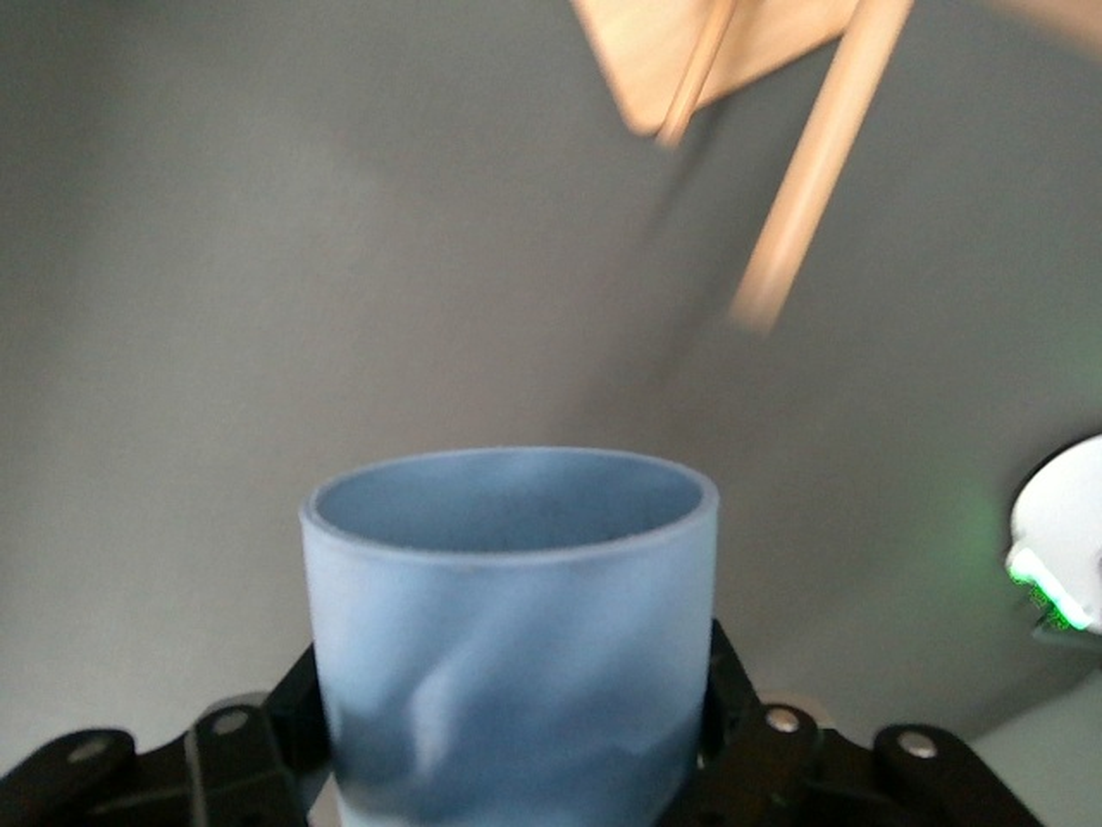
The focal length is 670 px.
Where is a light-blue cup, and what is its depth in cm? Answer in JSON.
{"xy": [510, 598], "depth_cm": 9.8}
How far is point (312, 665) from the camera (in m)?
0.130
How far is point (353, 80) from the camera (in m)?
0.427
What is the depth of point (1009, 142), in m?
0.423
